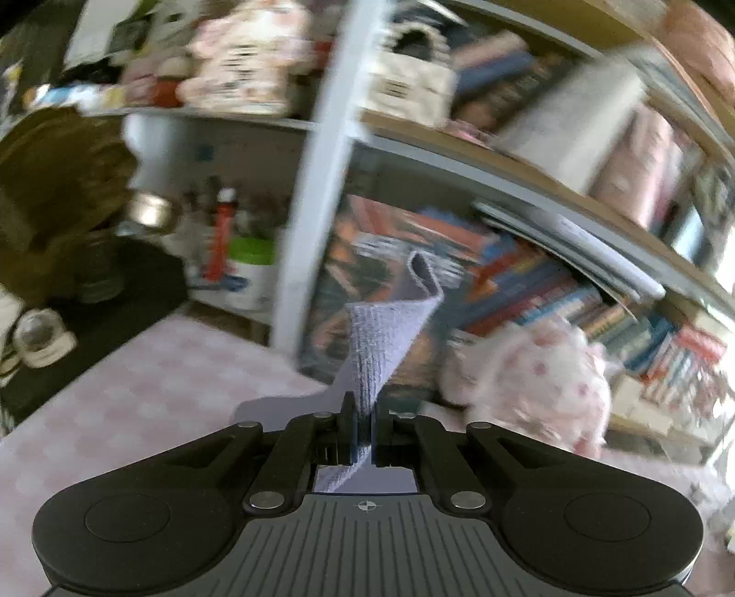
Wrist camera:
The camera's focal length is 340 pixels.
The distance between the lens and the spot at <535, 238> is forty centimetres.
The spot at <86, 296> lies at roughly thirty-two centimetres from the camera.
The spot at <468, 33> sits thirty-one centimetres from the camera.
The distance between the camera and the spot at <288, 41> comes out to thirty-one centimetres.
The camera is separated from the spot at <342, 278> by forty centimetres.
